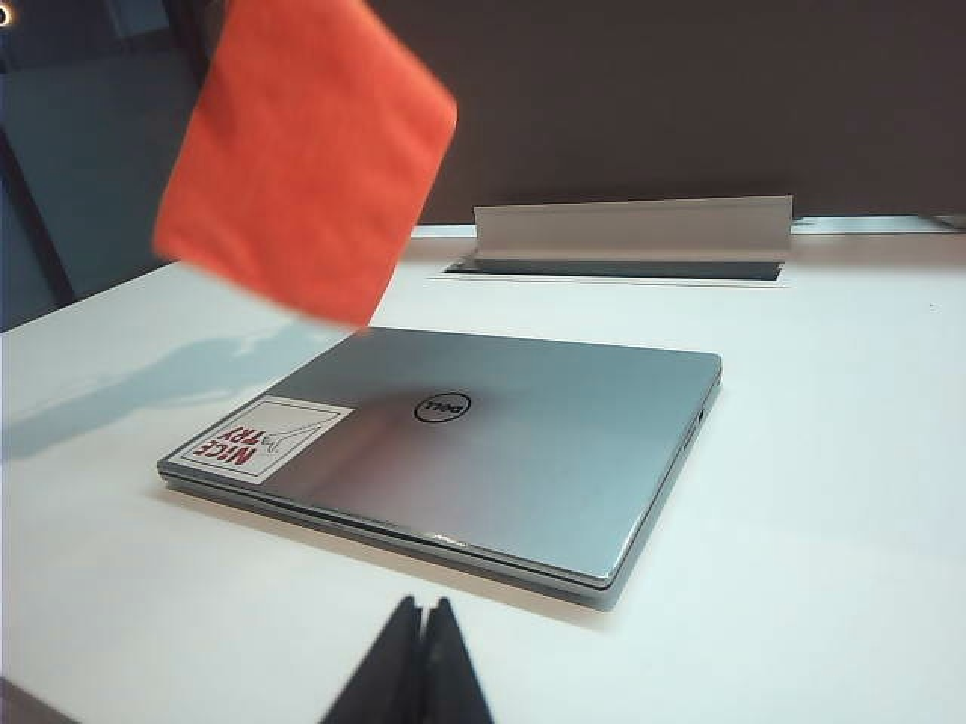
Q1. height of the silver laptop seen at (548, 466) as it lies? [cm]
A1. 2.0

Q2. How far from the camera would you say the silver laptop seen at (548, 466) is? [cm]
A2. 38.4

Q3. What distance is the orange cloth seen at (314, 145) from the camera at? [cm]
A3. 43.5

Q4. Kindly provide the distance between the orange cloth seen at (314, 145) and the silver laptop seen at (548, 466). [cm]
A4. 24.8

